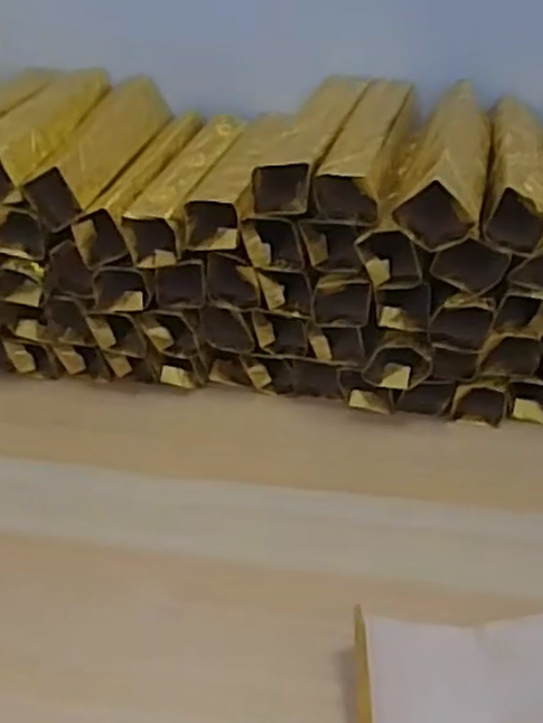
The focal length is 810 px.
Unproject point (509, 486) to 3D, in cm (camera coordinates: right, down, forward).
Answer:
(12.4, 6.5, 41.7)

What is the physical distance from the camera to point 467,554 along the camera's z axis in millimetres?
375

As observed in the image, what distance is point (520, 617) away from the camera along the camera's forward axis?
1.094ft

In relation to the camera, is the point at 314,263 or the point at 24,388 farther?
the point at 24,388

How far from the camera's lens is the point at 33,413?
48.0cm

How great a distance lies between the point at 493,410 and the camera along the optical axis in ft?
1.447

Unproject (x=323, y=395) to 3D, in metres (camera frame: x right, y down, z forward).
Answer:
(0.030, 0.020, 0.472)

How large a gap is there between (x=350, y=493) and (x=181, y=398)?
0.389 feet

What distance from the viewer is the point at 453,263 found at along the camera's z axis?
16.39 inches

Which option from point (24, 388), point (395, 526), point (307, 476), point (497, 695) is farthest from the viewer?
point (24, 388)

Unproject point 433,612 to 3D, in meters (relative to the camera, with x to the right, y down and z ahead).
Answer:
(0.070, 0.109, 0.345)

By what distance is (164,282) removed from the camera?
1.476 ft

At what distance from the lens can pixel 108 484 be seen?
43.0cm

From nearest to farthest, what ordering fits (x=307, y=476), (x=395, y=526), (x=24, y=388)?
(x=395, y=526), (x=307, y=476), (x=24, y=388)

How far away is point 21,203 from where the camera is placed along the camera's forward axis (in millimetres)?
440

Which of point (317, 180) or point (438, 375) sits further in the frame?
point (438, 375)

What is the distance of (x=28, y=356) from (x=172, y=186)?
0.148 metres

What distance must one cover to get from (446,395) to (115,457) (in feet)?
0.606

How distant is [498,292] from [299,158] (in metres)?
0.118

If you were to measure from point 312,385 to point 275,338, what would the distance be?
3.7cm

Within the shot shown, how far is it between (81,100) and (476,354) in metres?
0.279

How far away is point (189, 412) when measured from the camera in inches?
18.51
